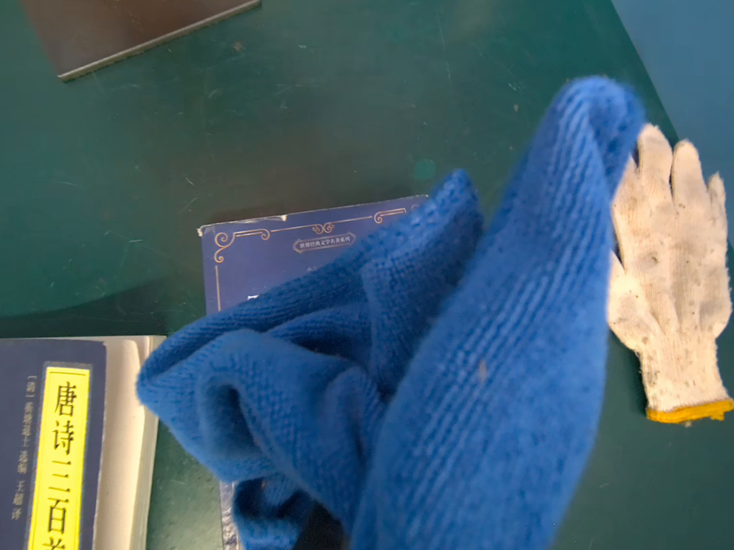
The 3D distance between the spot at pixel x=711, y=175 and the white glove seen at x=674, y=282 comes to 0.111 meters.
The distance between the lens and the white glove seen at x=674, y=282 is 0.253 meters.
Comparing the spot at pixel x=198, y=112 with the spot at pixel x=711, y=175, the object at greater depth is the spot at pixel x=711, y=175.
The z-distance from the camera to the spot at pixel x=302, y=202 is 0.226 meters.
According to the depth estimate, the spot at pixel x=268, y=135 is 0.230 meters from the camera.
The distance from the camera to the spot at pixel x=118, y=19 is 0.225 meters.
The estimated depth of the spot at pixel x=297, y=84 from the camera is 0.240 meters.
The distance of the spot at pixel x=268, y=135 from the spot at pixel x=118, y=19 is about 0.133 meters.
